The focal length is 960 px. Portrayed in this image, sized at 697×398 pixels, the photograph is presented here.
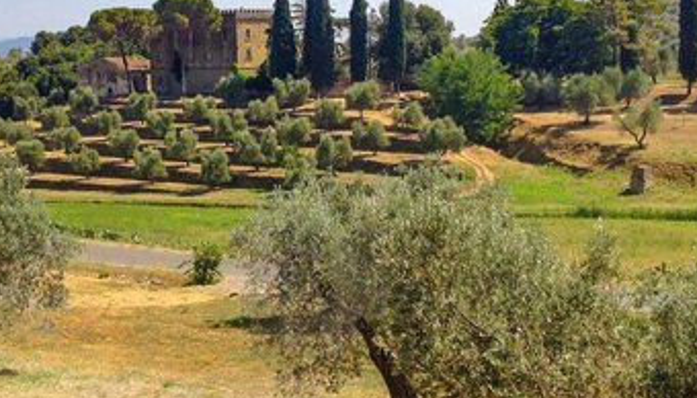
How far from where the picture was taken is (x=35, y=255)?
116 ft

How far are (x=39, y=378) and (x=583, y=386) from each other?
2644 cm

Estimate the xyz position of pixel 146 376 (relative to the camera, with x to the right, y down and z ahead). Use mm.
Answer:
(-8162, 7174, 38134)

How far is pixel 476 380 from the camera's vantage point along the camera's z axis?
1624 cm

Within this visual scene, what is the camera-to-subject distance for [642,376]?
15.1 metres

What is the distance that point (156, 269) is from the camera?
61.5m

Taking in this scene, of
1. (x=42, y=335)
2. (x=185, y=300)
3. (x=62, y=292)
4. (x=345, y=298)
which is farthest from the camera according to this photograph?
(x=185, y=300)

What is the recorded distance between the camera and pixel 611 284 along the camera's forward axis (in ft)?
61.6

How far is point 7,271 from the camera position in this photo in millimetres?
34878

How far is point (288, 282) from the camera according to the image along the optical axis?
32.9 meters

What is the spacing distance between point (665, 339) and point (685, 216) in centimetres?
6073

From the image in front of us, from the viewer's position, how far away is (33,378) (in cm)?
3615

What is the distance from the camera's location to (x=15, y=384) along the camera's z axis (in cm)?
3478

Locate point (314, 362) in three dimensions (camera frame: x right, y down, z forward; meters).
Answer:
(-1.13, 5.36, 31.47)

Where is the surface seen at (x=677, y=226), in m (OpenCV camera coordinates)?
(23.11, 1.96, 69.57)

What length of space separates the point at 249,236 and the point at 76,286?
2443cm

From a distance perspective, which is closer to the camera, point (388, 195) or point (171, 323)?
point (388, 195)

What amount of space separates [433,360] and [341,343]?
1362 centimetres

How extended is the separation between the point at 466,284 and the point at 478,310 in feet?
10.4

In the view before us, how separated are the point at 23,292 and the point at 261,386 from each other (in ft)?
32.4

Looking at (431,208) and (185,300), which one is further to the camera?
(185,300)

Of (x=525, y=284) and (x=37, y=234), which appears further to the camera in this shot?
(x=37, y=234)

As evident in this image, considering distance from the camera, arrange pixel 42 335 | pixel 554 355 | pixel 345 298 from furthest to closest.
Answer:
1. pixel 42 335
2. pixel 345 298
3. pixel 554 355
